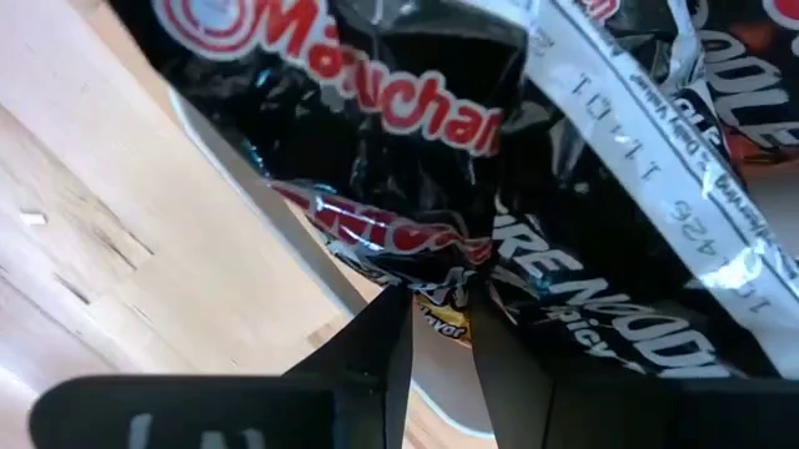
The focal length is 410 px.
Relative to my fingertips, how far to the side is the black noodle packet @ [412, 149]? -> 1.0 centimeters to the left.
